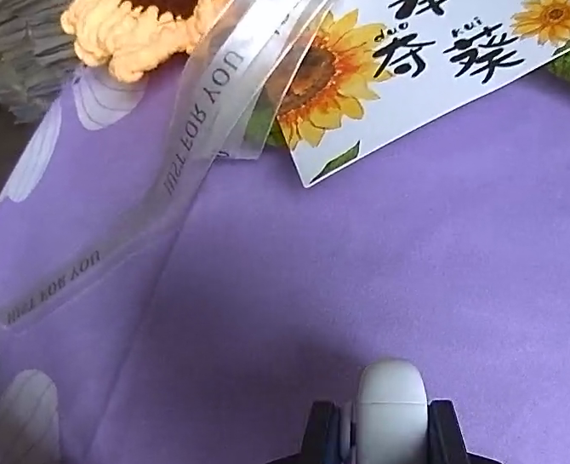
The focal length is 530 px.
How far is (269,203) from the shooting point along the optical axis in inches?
7.79

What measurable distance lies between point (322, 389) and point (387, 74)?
10.3cm

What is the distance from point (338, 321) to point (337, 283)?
1.3cm

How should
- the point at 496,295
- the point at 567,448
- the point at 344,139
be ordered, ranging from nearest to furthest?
the point at 567,448 → the point at 496,295 → the point at 344,139

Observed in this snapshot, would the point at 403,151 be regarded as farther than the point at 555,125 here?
Yes

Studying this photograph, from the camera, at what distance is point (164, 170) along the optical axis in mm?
214

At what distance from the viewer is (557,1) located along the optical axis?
14.6 cm

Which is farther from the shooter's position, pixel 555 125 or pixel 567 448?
pixel 555 125

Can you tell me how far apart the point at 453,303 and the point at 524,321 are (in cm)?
2.2

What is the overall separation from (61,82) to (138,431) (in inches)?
50.27

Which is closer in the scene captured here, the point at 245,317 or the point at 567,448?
the point at 567,448

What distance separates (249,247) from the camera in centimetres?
19.2

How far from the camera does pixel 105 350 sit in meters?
0.202

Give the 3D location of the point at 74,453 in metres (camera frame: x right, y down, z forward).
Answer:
(-0.088, 0.084, 0.185)

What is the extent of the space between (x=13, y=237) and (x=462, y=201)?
0.249 metres

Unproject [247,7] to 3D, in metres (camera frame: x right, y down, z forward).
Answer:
(-0.015, -0.076, 0.168)

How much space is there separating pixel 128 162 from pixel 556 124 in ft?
0.649

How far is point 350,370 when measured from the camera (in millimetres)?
152

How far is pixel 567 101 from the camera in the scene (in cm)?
16.2

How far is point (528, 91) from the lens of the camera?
0.561 feet

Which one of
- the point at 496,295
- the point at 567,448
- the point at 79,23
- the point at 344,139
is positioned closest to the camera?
the point at 567,448

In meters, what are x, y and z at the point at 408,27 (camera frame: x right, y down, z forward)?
(0.041, -0.073, 0.171)

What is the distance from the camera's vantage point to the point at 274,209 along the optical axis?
19.5 centimetres
